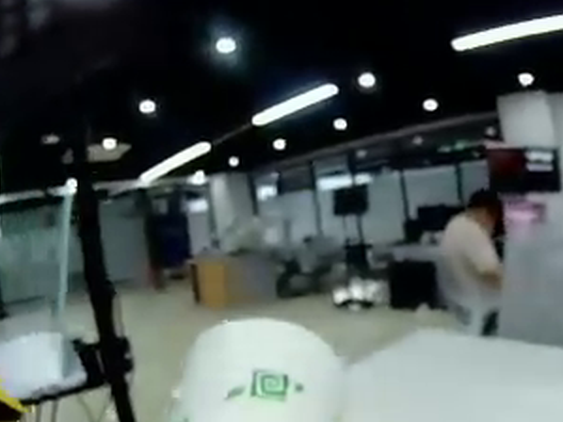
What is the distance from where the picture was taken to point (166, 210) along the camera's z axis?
5.994 meters

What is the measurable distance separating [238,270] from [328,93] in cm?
262.3

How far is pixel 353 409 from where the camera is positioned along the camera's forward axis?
60.2 cm

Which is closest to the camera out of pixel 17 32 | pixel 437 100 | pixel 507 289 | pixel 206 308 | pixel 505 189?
pixel 17 32

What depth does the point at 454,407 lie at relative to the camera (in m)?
0.556

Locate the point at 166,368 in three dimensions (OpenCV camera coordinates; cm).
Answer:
(-102.3, 140.3, 329.0)

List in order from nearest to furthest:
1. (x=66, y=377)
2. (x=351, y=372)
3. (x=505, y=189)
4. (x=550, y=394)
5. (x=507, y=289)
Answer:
(x=66, y=377)
(x=550, y=394)
(x=351, y=372)
(x=507, y=289)
(x=505, y=189)

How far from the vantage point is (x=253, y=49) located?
12.286 ft

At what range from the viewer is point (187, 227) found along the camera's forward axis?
6.052m

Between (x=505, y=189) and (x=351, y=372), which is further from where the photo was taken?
(x=505, y=189)

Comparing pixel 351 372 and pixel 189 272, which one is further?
pixel 189 272

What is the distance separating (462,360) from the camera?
760 millimetres

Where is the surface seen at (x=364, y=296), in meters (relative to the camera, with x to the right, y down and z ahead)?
(1.072, 1.053, 4.959)

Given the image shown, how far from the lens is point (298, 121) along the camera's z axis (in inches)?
236.07

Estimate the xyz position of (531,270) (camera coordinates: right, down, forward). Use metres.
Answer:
(0.629, 0.108, 0.853)

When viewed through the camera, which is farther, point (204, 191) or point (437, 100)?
point (204, 191)

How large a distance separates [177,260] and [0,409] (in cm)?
602.0

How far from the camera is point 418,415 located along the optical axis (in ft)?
1.808

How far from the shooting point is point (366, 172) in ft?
18.984

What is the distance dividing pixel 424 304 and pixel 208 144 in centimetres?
376.1

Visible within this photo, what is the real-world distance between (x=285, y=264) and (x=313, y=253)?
0.446 meters

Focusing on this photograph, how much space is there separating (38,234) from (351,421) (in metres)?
6.242

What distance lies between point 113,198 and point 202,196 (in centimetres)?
138.9
